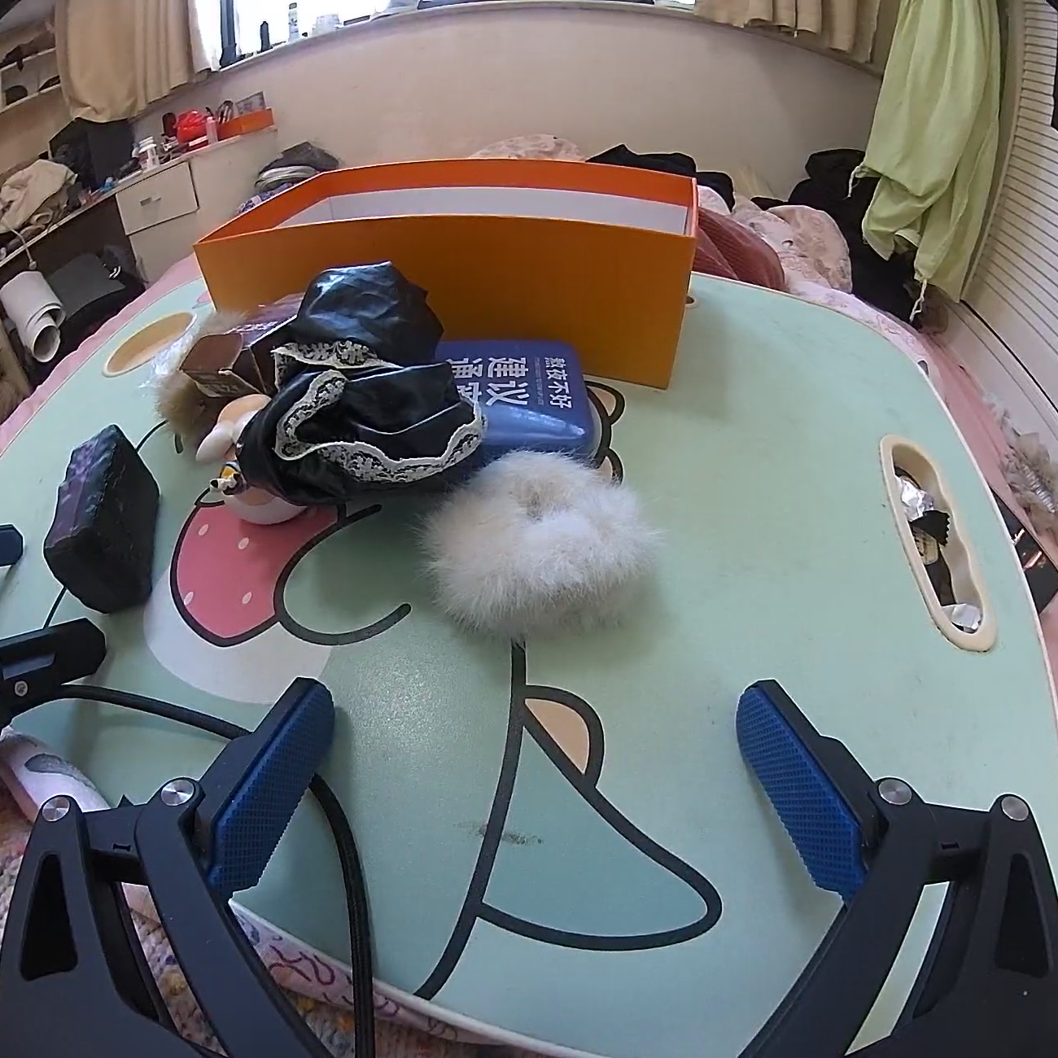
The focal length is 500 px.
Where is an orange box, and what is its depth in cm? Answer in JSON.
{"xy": [578, 255], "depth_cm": 15.2}
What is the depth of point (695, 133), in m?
0.929
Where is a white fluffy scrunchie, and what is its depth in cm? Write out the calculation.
Location: (537, 545)
Opposite edges: (428, 556), (646, 524)
Apparent size = sqrt((646 - 428)**2 + (556 - 524)**2) = 220 px
Real size ~ 5.3 cm
Distance from the camera = focal length * real size / apparent size = 500 * 5.3 / 220 = 12.0 cm
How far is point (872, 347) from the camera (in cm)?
23.1
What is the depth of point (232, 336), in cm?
13.2
